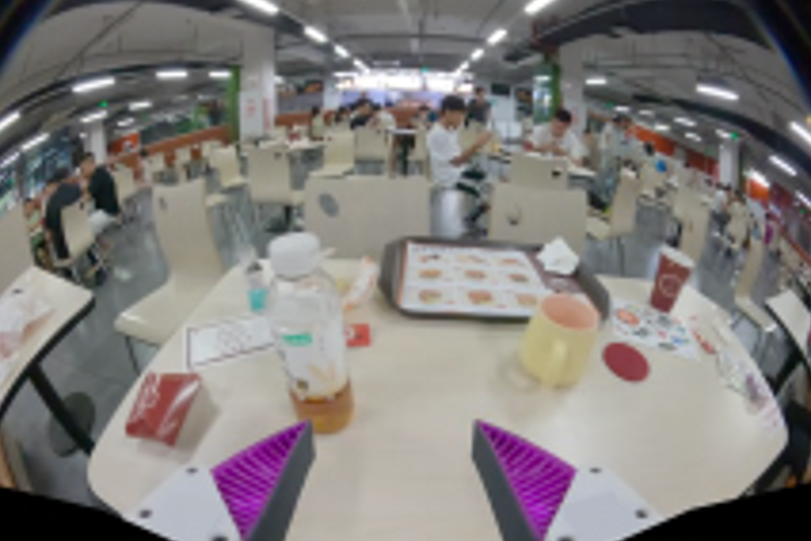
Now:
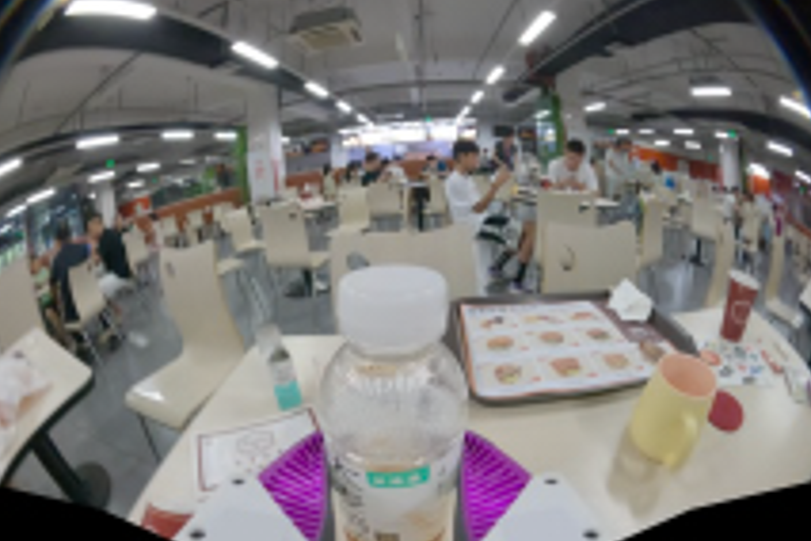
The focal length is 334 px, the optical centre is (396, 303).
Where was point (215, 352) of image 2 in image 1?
[198, 279]
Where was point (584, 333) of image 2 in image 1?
[506, 275]
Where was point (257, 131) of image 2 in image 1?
[251, 71]
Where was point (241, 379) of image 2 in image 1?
[223, 290]
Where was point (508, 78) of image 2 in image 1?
[510, 41]
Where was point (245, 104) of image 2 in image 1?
[242, 45]
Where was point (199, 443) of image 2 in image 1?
[188, 334]
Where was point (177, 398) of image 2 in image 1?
[159, 320]
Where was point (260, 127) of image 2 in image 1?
[255, 67]
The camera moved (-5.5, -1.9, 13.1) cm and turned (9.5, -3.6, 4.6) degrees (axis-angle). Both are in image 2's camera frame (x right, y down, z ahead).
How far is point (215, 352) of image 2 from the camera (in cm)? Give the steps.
Match in image 1: (198, 279)
Lens distortion: too large to triangulate
Estimated depth ≈ 113.8 cm
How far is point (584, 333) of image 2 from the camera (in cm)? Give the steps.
Match in image 1: (506, 275)
Lens distortion: too large to triangulate
Estimated depth ≈ 48.2 cm
